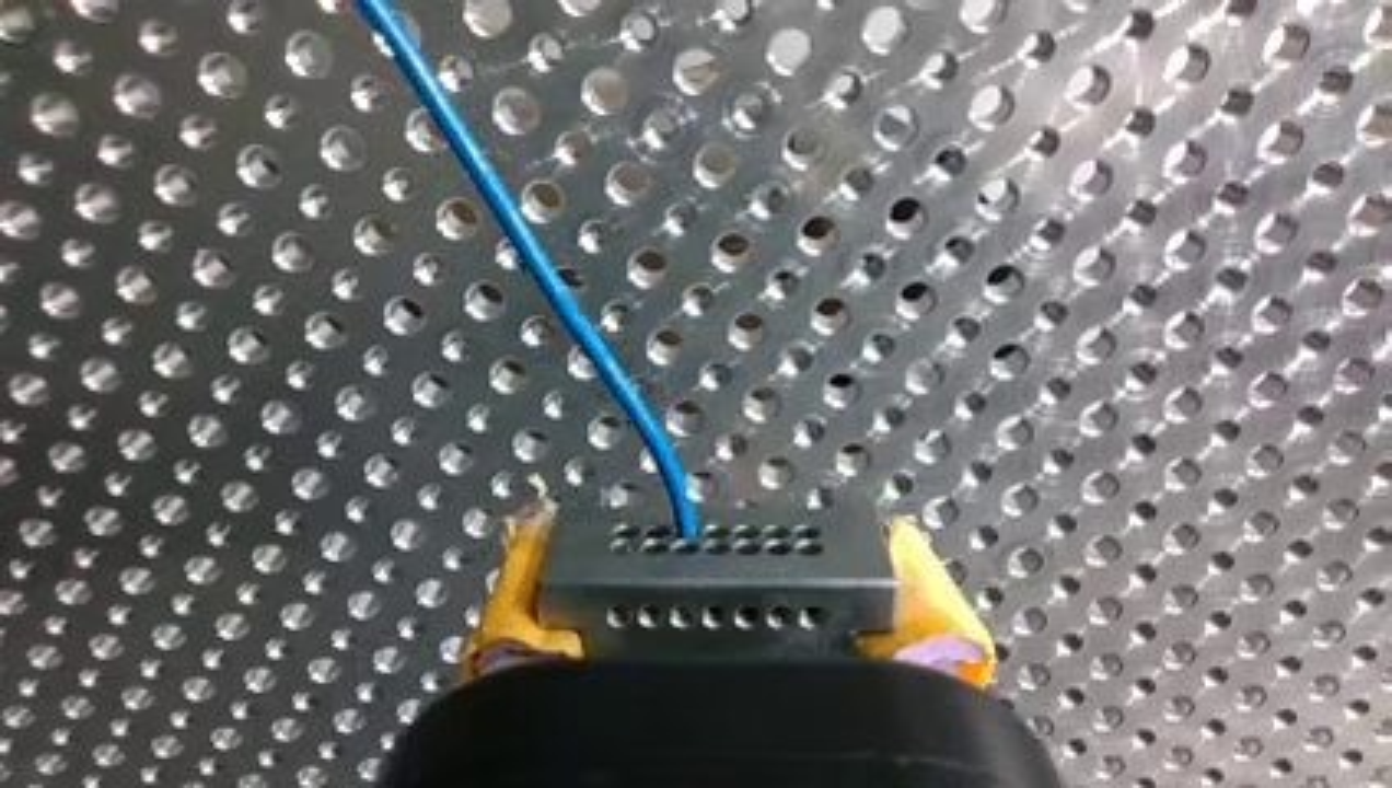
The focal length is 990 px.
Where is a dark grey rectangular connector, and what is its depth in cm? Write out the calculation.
Position in the image: (769, 589)
Opposite edges: (543, 583), (894, 578)
Size in pixels = sqrt((894 - 543)^2 + (583 - 578)^2) = 351 px
Actual size: about 4.0 cm
Depth = focal length * actual size / size in pixels = 990 * 4.0 / 351 = 11.3 cm
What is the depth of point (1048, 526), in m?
0.261
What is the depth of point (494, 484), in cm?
26.1
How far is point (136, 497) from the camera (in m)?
0.264
